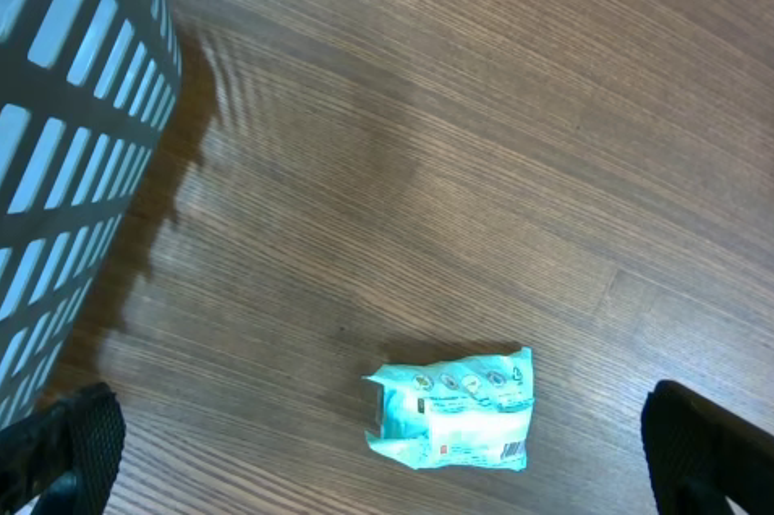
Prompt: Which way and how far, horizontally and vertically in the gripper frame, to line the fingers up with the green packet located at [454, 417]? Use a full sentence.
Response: The alignment correction needed for the green packet located at [454, 417] in gripper coordinates is 0.04 m to the right and 0.17 m down.

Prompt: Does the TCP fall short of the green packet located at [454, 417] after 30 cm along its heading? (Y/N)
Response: N.

